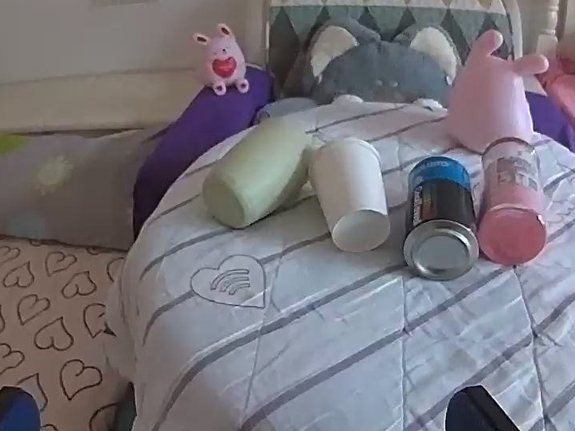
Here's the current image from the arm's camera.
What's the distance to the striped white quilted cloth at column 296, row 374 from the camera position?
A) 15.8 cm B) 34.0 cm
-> B
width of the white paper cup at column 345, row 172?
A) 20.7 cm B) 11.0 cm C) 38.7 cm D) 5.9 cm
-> D
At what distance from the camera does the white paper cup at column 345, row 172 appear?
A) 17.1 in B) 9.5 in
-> A
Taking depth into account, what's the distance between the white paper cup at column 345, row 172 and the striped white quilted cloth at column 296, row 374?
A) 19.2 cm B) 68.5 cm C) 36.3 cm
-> A
